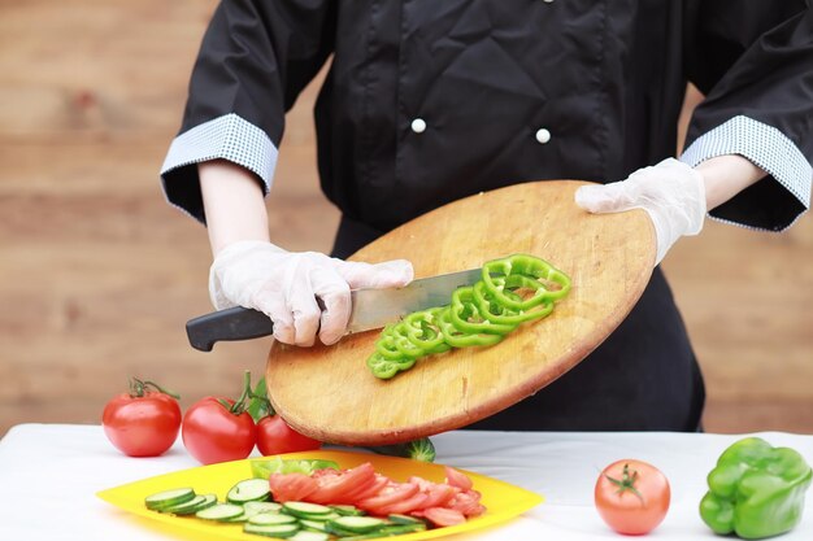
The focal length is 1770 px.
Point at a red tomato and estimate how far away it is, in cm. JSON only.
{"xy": [633, 496], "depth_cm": 143.5}
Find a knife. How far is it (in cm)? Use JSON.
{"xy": [360, 313], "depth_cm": 164.2}
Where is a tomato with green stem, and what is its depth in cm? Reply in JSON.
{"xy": [220, 428], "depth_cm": 164.8}
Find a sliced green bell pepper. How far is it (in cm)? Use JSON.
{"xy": [472, 314], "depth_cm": 159.0}
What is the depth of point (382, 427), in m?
1.508
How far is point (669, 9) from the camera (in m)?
1.858
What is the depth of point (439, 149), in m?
1.853
